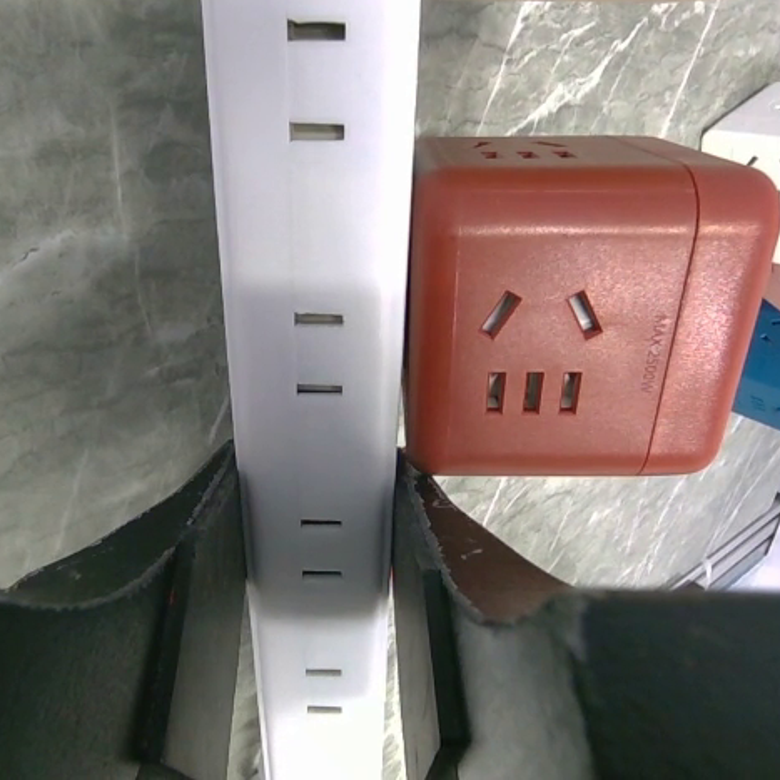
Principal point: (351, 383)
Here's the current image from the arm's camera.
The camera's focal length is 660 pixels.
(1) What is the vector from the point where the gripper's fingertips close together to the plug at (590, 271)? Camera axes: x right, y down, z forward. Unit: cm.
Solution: (4.5, -3.6, -4.3)
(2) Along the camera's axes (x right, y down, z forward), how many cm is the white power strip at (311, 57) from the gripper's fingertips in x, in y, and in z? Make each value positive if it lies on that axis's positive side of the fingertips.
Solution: (0.0, -6.4, -5.7)
